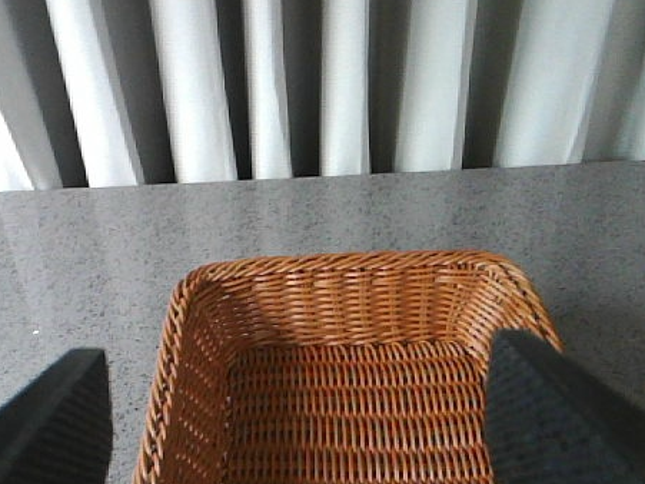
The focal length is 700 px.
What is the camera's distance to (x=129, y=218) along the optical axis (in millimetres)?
665

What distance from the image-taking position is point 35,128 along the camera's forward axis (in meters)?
0.677

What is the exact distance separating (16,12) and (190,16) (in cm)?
15.8

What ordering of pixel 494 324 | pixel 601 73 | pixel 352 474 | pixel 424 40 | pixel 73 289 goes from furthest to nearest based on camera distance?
pixel 601 73 → pixel 424 40 → pixel 73 289 → pixel 494 324 → pixel 352 474

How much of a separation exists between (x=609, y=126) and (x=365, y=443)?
462 mm

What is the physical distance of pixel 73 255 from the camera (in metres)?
0.622

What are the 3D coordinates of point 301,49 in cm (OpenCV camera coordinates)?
(-2.0, -18.2, 65.4)

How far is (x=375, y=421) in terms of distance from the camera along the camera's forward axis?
45.7 cm

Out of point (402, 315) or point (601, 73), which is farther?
point (601, 73)

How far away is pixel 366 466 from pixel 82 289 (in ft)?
0.950

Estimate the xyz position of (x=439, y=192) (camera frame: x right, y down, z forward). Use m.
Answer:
(0.116, -0.049, 0.690)

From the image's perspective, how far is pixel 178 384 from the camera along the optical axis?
1.395 feet

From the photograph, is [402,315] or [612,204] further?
[612,204]

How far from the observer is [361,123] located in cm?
68.4

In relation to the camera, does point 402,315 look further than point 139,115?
No

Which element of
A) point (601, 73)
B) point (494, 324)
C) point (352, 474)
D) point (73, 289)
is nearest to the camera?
point (352, 474)

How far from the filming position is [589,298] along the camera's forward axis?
564 mm

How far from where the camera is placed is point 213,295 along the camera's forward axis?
1.631ft

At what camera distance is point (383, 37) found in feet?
2.130

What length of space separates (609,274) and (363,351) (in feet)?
0.748

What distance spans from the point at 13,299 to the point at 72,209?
0.417 ft

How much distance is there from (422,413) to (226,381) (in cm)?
13.4

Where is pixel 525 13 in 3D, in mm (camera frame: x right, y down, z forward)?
(183, -205, 625)
